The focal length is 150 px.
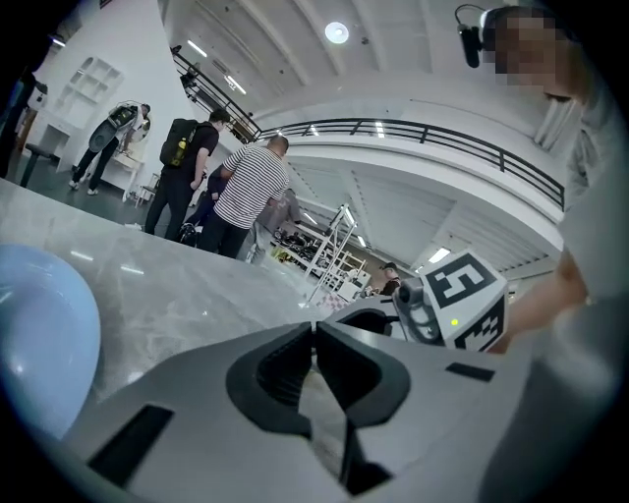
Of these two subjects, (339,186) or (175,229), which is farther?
(339,186)

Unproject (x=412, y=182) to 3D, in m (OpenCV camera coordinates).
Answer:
(1.351, -0.905, 1.702)

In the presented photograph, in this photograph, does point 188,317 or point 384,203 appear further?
point 384,203

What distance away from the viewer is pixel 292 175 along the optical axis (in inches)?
166.99

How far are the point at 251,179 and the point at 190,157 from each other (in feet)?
2.58

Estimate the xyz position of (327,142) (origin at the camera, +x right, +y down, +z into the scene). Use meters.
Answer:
(0.251, -1.811, 2.219)

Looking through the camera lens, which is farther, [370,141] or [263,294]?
[370,141]

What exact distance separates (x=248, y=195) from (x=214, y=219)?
0.33m

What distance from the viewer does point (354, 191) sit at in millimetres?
3116

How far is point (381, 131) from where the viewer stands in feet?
7.29

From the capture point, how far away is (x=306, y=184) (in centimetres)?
454.3

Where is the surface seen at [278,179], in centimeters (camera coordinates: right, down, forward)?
(-28.8, -57.9, 115.6)

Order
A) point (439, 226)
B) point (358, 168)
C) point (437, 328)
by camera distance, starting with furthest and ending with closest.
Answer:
point (439, 226) > point (358, 168) > point (437, 328)

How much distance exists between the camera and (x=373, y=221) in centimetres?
423.4

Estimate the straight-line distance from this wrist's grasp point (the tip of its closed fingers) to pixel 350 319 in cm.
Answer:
7.0

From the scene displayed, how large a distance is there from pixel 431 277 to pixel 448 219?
9.137 feet

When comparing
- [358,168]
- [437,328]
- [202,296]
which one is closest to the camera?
[437,328]

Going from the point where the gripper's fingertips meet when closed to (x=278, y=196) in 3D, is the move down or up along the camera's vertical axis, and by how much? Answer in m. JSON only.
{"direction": "up", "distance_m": 0.525}

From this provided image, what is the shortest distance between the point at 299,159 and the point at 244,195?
224.6 centimetres

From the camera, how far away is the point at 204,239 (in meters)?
1.05

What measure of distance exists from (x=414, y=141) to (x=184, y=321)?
3200mm

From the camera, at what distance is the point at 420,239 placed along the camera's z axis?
11.407 feet

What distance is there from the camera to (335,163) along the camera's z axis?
7.567ft

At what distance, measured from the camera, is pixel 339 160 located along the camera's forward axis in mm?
2165

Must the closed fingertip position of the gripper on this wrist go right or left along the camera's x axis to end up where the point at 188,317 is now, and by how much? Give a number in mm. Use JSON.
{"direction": "left", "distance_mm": 225}

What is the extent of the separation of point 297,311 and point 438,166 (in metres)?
2.23

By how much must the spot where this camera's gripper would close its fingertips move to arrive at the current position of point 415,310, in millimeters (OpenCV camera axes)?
(91, 8, 11)
